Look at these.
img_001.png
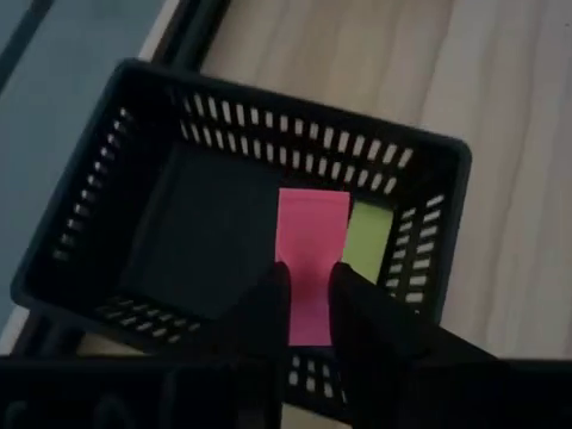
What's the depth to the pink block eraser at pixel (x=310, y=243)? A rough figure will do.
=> 4 inches
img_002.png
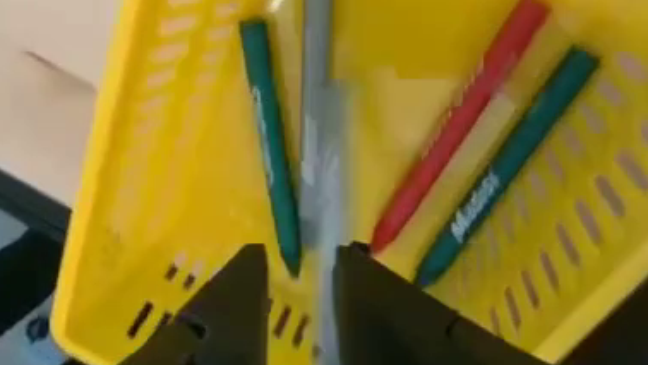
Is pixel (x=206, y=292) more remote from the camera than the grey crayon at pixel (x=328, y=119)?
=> no
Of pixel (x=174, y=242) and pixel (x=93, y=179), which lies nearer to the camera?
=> pixel (x=93, y=179)
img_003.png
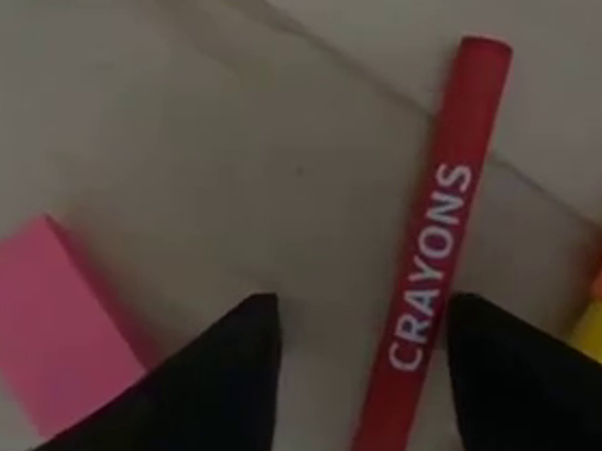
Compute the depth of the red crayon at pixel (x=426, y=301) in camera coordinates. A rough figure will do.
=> 4 inches
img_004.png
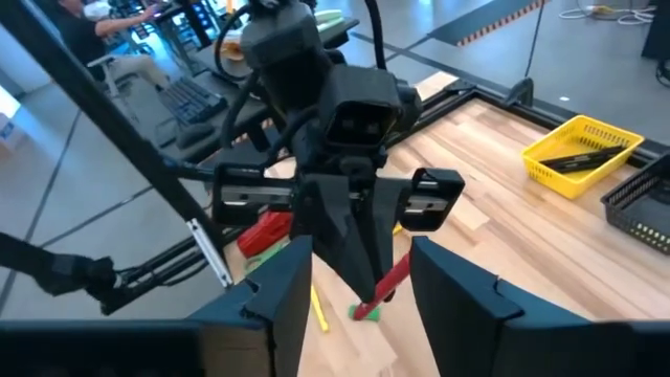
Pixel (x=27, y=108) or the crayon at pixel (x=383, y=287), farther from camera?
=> pixel (x=27, y=108)
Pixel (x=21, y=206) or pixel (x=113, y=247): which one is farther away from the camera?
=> pixel (x=21, y=206)
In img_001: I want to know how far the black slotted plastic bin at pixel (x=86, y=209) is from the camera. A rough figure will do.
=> 6 inches
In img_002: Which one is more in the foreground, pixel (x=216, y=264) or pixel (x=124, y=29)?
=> pixel (x=124, y=29)
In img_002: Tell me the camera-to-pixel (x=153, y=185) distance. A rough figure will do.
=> 6 inches
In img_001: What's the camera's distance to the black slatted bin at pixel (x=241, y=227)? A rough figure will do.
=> 8 inches
